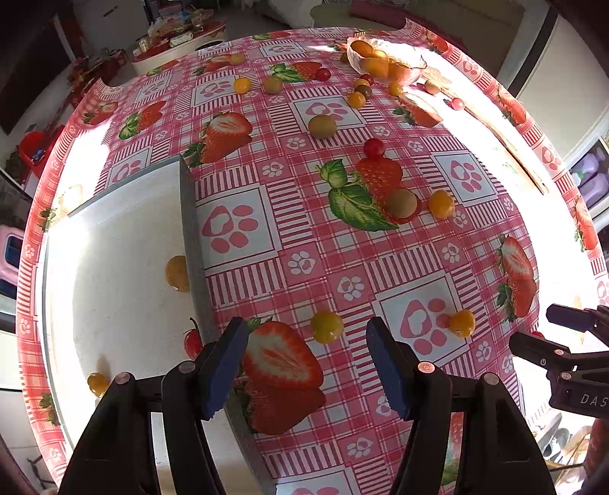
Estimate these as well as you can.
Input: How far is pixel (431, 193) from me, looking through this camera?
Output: About 19.8 cm.
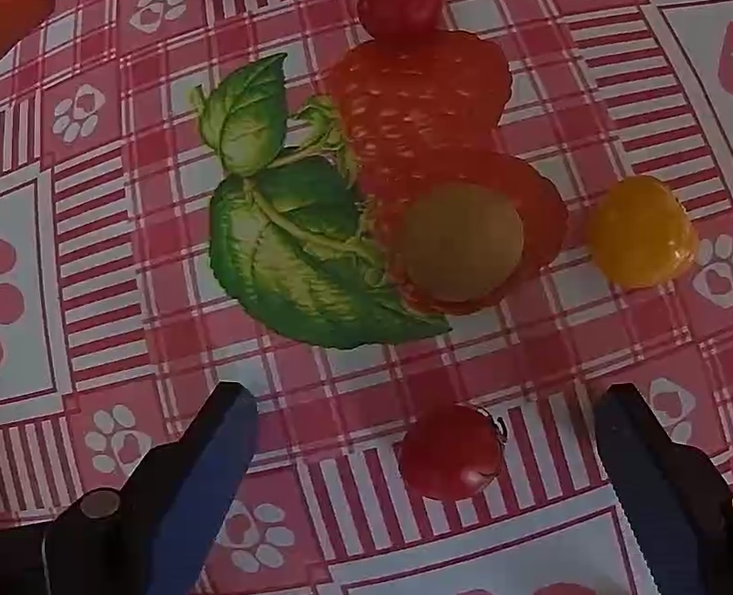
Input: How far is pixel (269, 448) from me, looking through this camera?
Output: About 12.6 cm.
